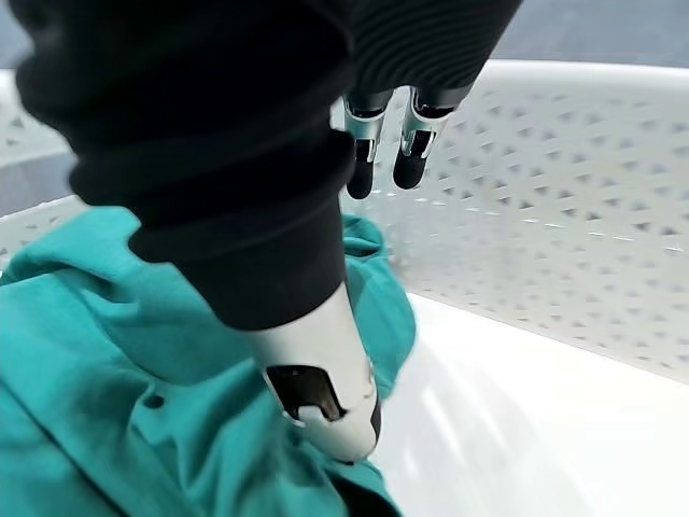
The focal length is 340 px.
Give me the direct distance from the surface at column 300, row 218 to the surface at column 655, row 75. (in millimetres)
220 mm
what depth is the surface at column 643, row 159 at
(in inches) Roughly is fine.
7 in
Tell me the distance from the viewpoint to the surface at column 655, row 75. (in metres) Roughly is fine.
0.17 m
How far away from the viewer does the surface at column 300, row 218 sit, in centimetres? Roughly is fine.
5 cm
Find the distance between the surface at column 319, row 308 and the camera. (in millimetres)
66 mm
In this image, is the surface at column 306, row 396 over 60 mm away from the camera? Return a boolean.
true
